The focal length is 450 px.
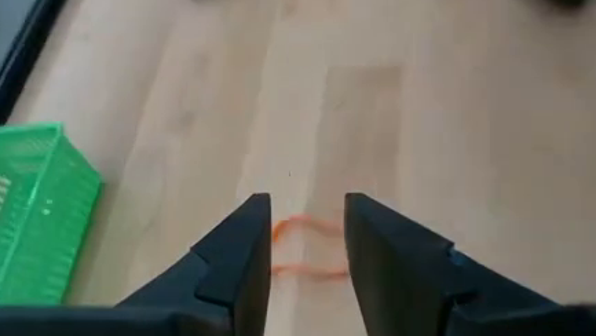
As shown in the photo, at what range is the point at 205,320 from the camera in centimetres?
4.5

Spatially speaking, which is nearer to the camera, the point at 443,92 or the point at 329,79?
the point at 443,92

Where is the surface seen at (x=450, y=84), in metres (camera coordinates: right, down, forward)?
(0.086, -0.048, 0.256)

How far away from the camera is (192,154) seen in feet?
0.980

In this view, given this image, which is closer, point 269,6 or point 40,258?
point 40,258

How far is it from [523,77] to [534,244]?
0.297 feet

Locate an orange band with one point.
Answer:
[306,244]

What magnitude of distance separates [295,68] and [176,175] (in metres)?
0.108

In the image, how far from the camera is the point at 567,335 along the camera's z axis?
1.61 inches

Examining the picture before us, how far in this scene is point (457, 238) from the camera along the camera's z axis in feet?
0.724

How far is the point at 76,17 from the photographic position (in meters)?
0.426

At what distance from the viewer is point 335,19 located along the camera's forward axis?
0.306 metres

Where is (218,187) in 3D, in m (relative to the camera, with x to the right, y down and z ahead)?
(-0.051, 0.012, 0.280)

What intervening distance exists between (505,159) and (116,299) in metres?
0.235

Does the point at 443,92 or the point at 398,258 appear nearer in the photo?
the point at 398,258

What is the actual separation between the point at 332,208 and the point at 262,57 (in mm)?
129

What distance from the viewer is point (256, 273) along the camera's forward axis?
7.5 cm

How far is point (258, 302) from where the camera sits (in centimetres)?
7.9
